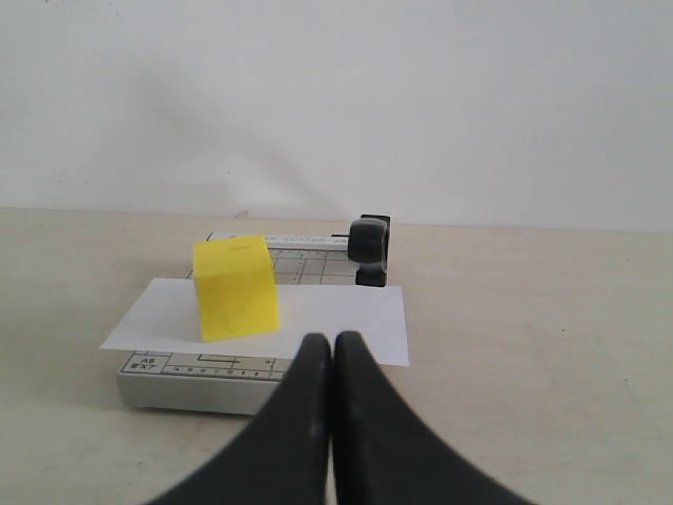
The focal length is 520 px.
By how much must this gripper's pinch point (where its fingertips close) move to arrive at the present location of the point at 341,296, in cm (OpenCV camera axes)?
(0.6, 2.9, 35.5)

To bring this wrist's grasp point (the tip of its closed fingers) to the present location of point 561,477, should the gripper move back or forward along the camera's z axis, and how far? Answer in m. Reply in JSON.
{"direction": "forward", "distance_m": 0.225}

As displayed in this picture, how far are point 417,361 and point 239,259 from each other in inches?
6.99

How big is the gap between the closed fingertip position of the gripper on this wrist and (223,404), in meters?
0.299

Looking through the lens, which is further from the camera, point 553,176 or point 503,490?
point 553,176

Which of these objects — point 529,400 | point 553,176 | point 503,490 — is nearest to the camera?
point 503,490

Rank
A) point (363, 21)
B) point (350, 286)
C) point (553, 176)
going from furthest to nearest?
point (553, 176) > point (363, 21) > point (350, 286)

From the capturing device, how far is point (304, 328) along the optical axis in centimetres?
43.3

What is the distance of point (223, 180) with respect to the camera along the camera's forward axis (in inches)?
27.59

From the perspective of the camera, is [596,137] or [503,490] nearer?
[503,490]

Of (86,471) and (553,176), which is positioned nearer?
(86,471)

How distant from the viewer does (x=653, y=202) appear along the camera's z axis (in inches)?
25.17

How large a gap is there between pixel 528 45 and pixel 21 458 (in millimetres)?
604

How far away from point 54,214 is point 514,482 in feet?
2.266

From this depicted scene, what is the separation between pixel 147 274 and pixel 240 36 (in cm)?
29.6

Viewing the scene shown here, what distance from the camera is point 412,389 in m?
0.419

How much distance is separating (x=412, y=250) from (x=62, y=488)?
42.2cm

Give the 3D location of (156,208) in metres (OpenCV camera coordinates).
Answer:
(-0.253, -0.030, 0.735)

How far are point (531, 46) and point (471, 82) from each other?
0.071 metres

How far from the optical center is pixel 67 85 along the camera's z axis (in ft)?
2.189

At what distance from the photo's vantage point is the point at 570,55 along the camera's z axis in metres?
0.575

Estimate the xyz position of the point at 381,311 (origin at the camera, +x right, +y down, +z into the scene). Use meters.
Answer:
(0.041, 0.072, 0.454)

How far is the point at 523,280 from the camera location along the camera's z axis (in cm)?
56.4

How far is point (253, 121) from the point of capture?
657 millimetres

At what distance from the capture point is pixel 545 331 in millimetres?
484

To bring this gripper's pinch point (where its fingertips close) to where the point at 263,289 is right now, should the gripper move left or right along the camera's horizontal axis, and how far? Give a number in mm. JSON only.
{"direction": "left", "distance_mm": 56}

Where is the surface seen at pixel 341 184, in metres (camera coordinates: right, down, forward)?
(0.008, -0.060, 0.681)
